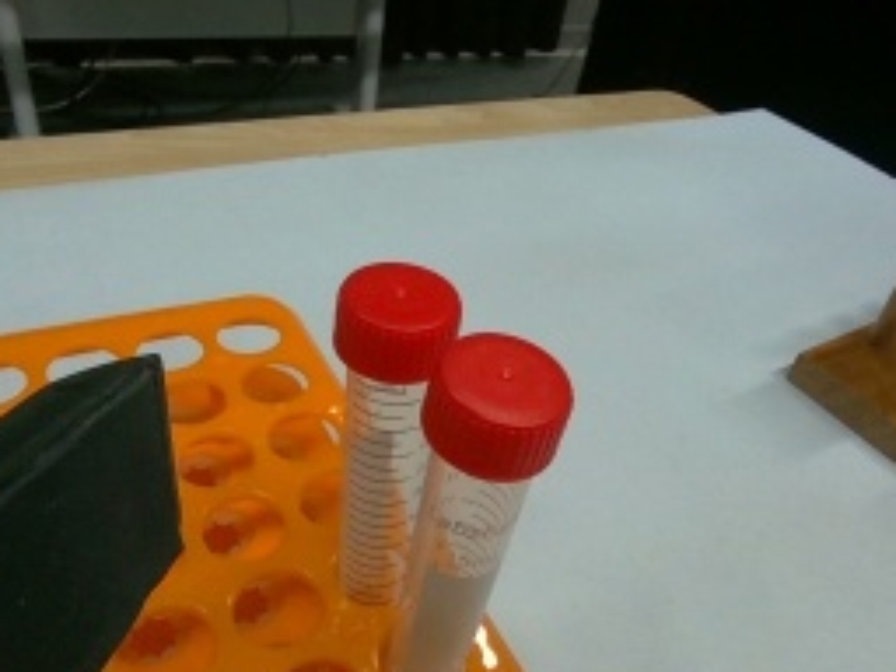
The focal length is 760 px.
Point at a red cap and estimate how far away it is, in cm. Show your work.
Location: (502, 397)
Edge pixels: (470, 474), (523, 340)
Span in pixels = √((523 − 470)² + (474 − 340)²) = 144 px
True span ≈ 2.2 cm
Depth = focal length × true span ÷ span in pixels = 760 × 2.2 ÷ 144 = 11.6 cm
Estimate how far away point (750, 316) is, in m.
0.374
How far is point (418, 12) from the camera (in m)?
2.298
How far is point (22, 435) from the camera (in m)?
0.067
